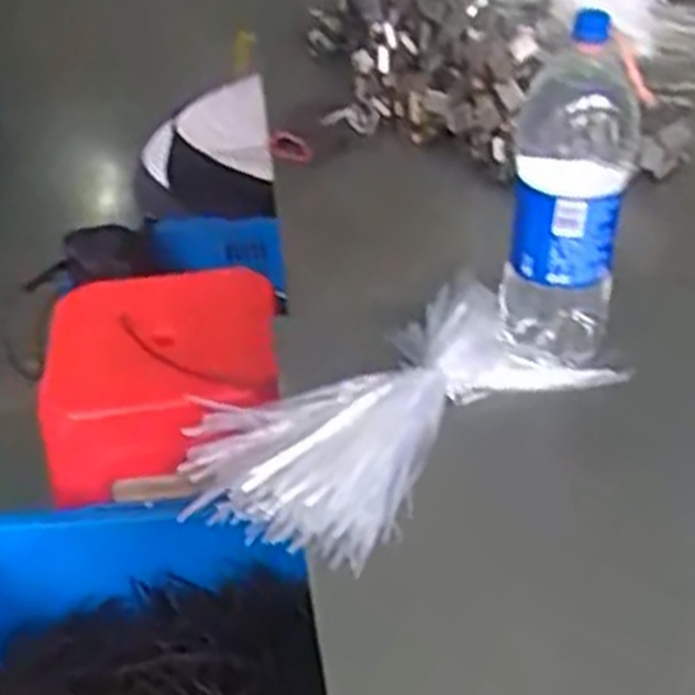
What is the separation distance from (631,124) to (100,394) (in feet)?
2.243

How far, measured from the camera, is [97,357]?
1.260 meters

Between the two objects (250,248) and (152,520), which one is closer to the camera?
(152,520)

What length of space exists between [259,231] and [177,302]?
77.7 cm

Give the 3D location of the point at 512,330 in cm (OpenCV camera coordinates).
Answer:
(16.4, -1.6, 96.8)

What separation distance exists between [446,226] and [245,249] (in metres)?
0.789

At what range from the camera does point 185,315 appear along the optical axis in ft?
4.205

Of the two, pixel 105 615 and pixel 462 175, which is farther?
pixel 462 175

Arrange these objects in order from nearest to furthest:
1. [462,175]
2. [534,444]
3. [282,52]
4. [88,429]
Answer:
[534,444] < [88,429] < [462,175] < [282,52]

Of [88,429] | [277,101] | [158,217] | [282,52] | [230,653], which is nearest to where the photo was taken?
[230,653]

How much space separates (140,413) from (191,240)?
98.8 centimetres

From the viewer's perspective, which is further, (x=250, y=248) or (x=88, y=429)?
(x=250, y=248)

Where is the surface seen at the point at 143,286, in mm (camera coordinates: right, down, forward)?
(-264, -76, 1334)

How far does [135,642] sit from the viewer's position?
1087 millimetres

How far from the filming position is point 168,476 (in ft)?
3.807

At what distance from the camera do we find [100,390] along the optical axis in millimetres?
1202

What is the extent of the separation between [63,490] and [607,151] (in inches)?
28.69

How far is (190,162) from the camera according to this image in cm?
230.4

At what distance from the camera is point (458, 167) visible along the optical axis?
1.354 meters

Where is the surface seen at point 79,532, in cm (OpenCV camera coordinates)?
(-30.7, 21.5, 114.8)

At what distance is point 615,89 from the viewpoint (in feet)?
2.776

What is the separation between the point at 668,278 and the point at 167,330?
24.34 inches

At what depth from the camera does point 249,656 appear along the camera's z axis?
1.041 m
